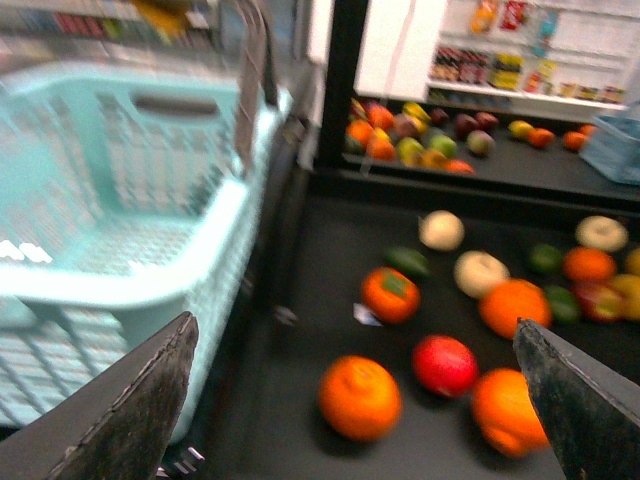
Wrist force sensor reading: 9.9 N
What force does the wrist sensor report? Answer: The wrist sensor reports a force of 9.9 N.
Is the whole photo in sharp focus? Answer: No, much of the scene looks blurry, especially the background.
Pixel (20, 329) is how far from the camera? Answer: 222 mm
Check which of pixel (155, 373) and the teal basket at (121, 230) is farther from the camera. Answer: the teal basket at (121, 230)
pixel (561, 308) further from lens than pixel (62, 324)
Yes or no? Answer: yes
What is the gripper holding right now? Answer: Nothing
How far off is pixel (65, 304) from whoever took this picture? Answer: 183 mm
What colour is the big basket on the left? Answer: Pale teal
